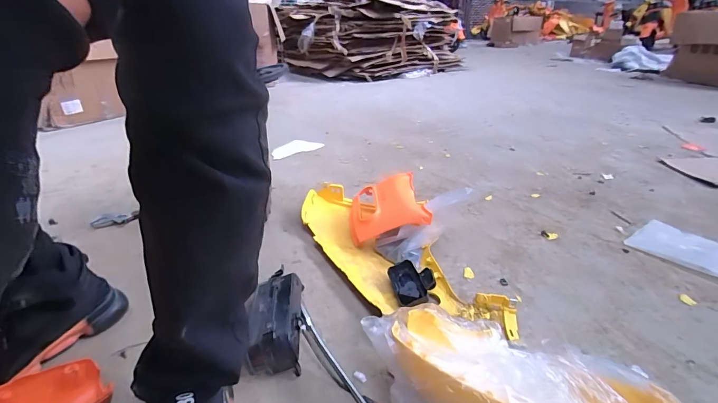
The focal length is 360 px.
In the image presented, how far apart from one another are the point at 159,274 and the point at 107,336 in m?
0.403

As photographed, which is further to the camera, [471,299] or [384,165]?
[384,165]

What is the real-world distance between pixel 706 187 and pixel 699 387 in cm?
96.2

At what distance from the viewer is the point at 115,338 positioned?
1.996ft

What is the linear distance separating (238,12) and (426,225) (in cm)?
59.5

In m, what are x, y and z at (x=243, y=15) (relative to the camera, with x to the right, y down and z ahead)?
(-0.081, -0.131, 0.250)

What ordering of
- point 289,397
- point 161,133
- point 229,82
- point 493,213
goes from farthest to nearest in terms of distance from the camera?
point 493,213
point 289,397
point 161,133
point 229,82

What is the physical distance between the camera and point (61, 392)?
458 mm

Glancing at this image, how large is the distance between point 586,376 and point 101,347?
70.4 cm

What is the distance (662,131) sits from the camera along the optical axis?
1.581 m

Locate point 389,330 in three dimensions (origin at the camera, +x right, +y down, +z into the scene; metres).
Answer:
(0.039, 0.163, 0.451)

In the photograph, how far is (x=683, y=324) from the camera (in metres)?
0.610

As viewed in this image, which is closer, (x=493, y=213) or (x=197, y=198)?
(x=197, y=198)

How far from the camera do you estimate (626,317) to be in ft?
2.041

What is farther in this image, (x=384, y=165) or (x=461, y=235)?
(x=384, y=165)

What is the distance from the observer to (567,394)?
1.240 feet

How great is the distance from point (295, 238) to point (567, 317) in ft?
1.871

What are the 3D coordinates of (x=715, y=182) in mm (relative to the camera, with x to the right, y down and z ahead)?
(1116, -59, 1119)

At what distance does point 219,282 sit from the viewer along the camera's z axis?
316 millimetres

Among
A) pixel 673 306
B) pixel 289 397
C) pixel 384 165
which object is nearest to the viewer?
pixel 289 397

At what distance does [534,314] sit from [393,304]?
0.245 meters

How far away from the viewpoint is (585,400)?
36.9 cm

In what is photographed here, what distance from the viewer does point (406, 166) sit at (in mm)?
1296
